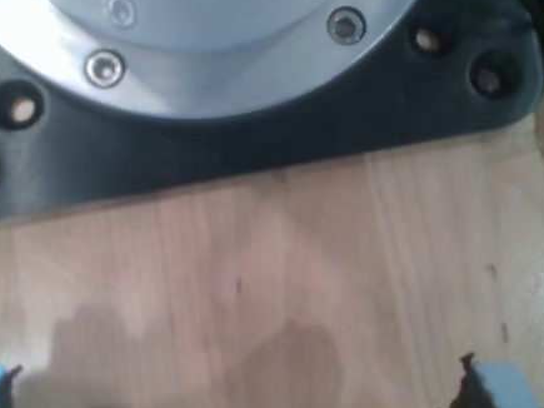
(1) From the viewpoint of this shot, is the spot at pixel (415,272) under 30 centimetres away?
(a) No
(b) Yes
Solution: (b)
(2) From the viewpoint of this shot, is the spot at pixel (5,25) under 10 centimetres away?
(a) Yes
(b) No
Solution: (b)
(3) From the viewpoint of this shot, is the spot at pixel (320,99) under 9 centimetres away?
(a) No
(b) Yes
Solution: (a)
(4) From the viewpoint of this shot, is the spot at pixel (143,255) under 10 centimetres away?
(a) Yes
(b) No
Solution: (b)
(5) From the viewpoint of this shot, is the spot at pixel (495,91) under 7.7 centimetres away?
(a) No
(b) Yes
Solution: (a)
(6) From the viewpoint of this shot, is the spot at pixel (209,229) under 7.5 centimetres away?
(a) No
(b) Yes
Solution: (a)
